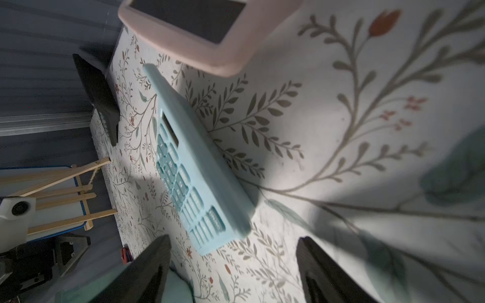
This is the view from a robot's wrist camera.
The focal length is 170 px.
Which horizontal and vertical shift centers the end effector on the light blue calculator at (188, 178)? 3.7 cm to the left, then 0.9 cm up
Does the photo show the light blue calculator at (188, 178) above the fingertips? yes
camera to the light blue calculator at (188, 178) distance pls ~13.3 cm
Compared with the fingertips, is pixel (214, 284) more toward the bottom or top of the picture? bottom
